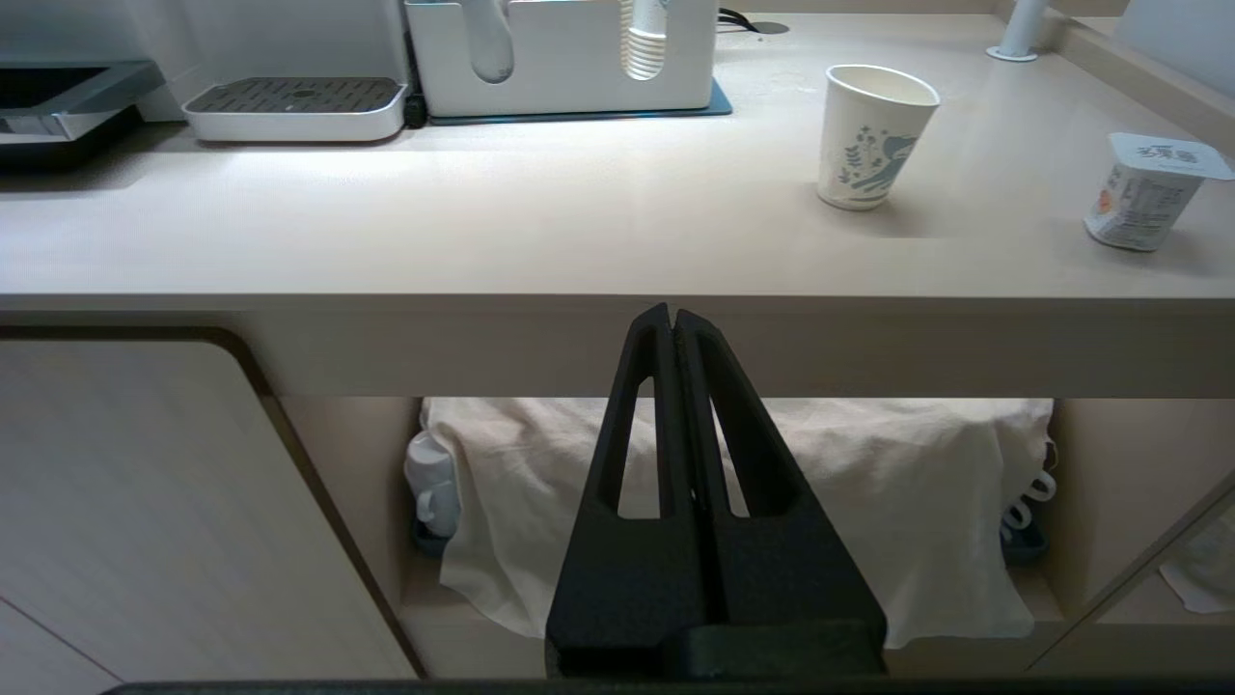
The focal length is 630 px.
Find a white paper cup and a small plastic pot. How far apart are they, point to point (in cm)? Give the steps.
White paper cup: pixel (873, 136), depth: about 43.8 cm
Small plastic pot: pixel (1143, 188), depth: about 41.3 cm
Gap in the image plane: about 17.5 cm
Depth gap = 43.8 - 41.3 = 2.5 cm
Straight-line distance = sqrt(gap in the image plane^2 + depth gap^2) = sqrt(17.5^2 + 2.5^2) = 17.7 cm
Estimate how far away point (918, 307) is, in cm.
40.6
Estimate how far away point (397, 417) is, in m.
0.733
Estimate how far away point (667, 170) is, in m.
0.531
